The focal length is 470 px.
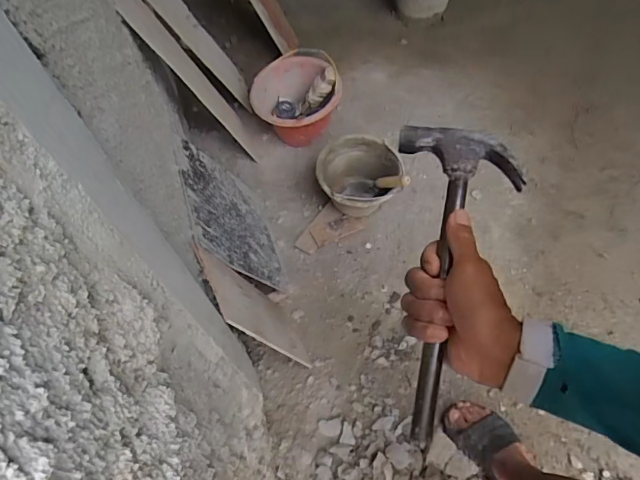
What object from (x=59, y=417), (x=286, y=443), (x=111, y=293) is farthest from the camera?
(x=286, y=443)

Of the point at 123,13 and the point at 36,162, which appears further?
the point at 123,13

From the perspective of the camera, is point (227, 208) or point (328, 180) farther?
point (328, 180)

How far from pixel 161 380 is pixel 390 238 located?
1.170 metres

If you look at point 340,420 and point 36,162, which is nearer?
point 36,162

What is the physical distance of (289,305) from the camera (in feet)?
4.704

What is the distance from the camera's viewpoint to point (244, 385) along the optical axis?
0.972 metres

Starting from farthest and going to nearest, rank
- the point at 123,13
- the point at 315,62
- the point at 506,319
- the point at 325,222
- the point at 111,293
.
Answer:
the point at 315,62
the point at 325,222
the point at 123,13
the point at 111,293
the point at 506,319

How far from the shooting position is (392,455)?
118.6 centimetres

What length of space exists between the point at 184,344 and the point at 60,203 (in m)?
0.330

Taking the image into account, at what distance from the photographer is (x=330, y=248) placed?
1.533 m

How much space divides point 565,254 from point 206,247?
113.6cm

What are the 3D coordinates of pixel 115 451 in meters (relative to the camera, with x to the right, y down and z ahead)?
(-0.156, 0.161, 0.357)

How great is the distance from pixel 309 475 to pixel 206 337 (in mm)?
658

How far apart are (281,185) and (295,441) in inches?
33.17

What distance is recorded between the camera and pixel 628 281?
1.476 metres

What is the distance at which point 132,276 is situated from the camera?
0.468 m

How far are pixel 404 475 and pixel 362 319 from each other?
1.425 ft

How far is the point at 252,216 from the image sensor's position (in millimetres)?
1520

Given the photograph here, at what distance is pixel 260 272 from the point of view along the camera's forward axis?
4.323 feet

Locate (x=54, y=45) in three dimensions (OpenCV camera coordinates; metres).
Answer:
(-0.302, -0.221, 0.533)

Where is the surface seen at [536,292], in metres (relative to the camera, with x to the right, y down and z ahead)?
(0.680, 0.164, 1.467)

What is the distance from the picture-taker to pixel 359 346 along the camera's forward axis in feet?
4.472
